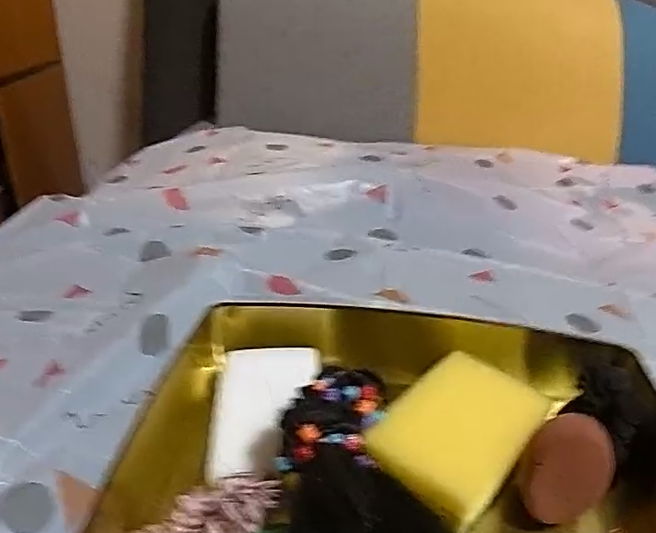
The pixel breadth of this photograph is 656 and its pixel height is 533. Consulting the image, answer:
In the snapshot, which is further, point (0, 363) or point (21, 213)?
point (21, 213)

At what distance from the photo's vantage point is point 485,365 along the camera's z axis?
0.315m

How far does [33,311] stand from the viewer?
1.405ft

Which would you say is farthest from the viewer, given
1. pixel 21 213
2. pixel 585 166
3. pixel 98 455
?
pixel 585 166

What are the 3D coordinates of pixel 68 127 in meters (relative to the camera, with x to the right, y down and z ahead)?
(-0.666, -0.415, 1.381)

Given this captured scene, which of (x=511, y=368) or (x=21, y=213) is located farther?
(x=21, y=213)

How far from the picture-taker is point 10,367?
365 millimetres

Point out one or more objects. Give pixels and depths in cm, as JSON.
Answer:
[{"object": "gold tray", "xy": [151, 498], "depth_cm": 25.0}, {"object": "brown puff", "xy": [567, 466], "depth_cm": 24.5}, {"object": "yellow sponge", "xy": [457, 439], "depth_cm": 26.3}, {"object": "white sponge", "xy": [256, 411], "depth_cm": 29.2}]

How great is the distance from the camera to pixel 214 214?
59.0cm

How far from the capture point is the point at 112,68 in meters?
1.352

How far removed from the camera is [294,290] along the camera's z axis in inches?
17.70

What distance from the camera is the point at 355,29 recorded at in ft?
3.259

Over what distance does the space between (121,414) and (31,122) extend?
1.137m

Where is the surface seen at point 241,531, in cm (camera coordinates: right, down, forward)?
(-3.6, 11.2, 21.7)

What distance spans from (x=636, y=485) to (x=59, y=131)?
4.769 ft

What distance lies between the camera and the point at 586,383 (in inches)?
11.61

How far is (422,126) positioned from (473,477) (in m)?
0.853

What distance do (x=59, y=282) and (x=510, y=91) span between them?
82.8 centimetres
